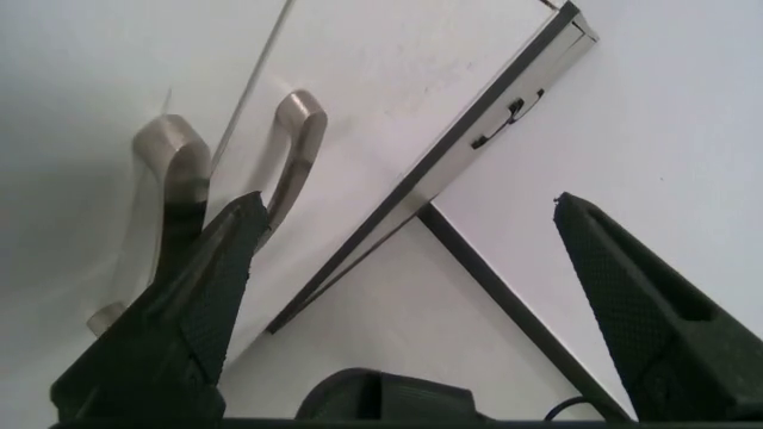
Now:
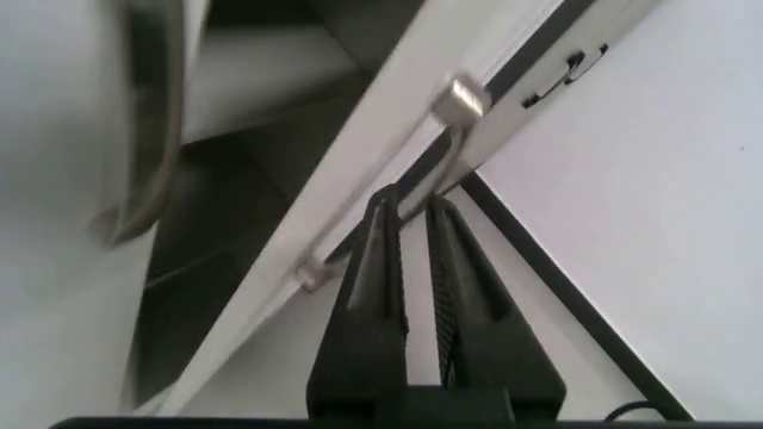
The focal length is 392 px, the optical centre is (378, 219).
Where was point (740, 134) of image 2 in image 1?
[661, 167]
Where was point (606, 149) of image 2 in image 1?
[550, 182]
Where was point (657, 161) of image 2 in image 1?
[595, 192]
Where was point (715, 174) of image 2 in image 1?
[645, 203]
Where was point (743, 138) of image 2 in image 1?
[663, 171]
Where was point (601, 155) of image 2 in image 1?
[546, 187]
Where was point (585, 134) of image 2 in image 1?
[531, 168]
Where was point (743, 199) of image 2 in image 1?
[669, 225]
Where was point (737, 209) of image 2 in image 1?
[665, 233]
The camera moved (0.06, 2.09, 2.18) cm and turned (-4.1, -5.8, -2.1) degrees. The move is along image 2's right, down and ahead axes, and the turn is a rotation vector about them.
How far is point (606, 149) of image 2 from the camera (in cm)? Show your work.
Match in image 1: (550, 182)
Lens distortion: small
Corrected for the turn = (550, 182) rotated by (4.1, 5.8, 2.1) degrees = (603, 158)
Disparity in y = 158 - 149 = 9 px, too small to triangulate
Depth by eye ≈ 101.4 cm
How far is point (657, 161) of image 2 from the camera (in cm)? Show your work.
Match in image 1: (595, 192)
Lens distortion: small
Corrected for the turn = (595, 192) rotated by (4.1, 5.8, 2.1) degrees = (653, 170)
Disparity in y = 170 - 161 = 9 px, too small to triangulate
Depth by eye ≈ 95.4 cm
